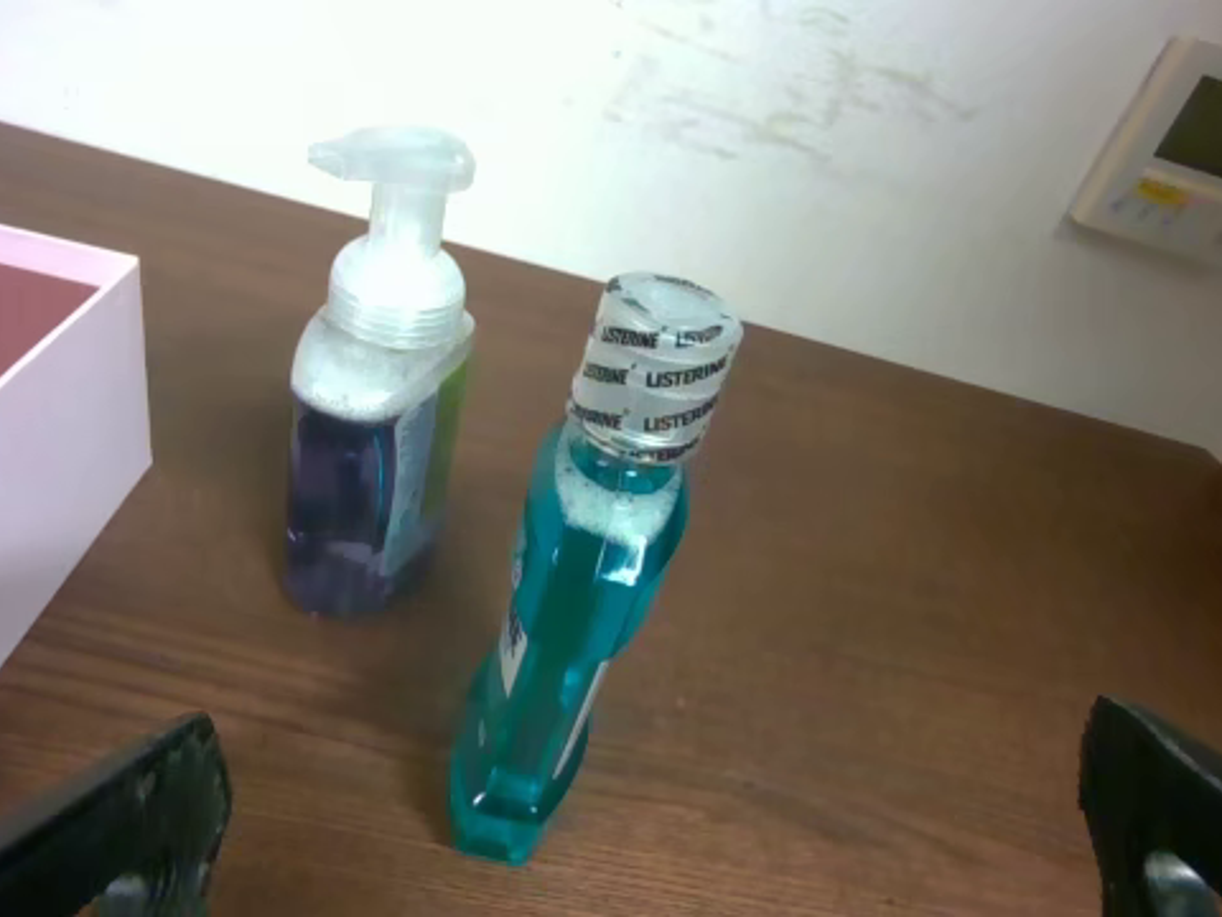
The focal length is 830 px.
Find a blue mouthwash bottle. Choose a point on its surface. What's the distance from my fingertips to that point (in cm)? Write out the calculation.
Where the fingertips would meet: pixel (619, 759), depth ≈ 9.5 cm
Blue mouthwash bottle: pixel (591, 599), depth ≈ 18.8 cm
Ahead = object depth − fingertip depth = 18.8 − 9.5 = 9.3 cm
Right of the fingertips ≈ -0.7 cm
Down from the fingertips ≈ -0.2 cm
Total distance = √(ahead² + right² + down²) = √(9.3² + (-0.7)² + (-0.2)²) = 9.3 cm
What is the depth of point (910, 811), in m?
0.306
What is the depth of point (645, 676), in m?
0.325
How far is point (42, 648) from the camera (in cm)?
26.4
